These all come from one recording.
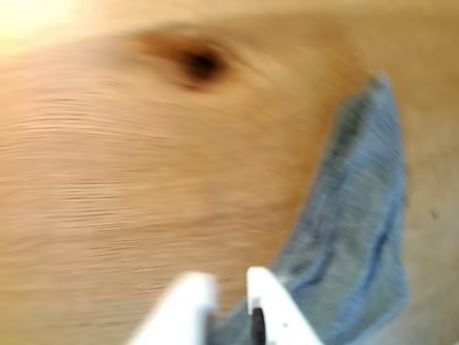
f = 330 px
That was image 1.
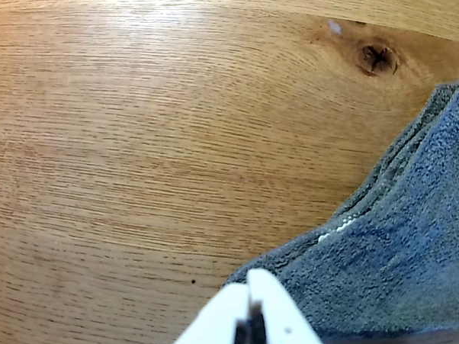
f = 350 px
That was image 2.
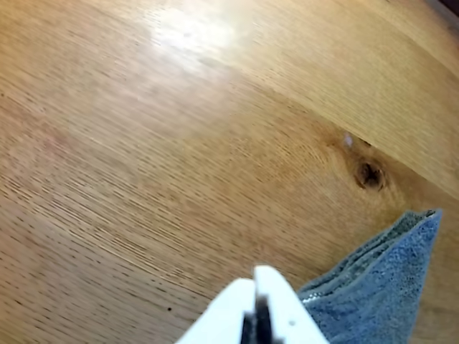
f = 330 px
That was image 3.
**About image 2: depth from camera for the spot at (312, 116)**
Approx. 13.7 cm

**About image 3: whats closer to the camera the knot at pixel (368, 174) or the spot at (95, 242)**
The spot at (95, 242)

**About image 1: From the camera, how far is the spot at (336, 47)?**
Approx. 22.6 cm

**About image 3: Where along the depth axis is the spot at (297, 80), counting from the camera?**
Approx. 16.5 cm

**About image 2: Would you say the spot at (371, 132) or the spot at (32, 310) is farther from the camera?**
The spot at (371, 132)

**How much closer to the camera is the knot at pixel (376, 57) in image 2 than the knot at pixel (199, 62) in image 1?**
6.6 cm

